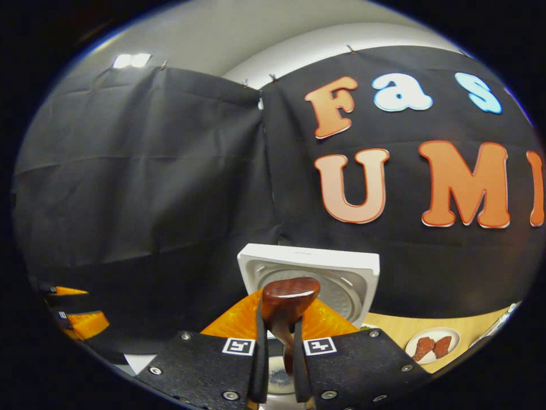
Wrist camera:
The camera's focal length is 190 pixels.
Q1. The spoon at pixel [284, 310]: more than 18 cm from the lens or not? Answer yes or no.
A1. no

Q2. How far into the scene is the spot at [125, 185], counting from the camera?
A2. 54 cm

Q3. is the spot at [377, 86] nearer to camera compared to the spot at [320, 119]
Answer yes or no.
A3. yes

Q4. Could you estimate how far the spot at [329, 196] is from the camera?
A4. 79 cm

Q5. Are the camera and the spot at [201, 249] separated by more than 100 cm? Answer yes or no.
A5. no

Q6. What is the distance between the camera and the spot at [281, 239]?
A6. 110 cm

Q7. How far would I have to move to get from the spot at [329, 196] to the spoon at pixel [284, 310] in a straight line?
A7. 75 cm

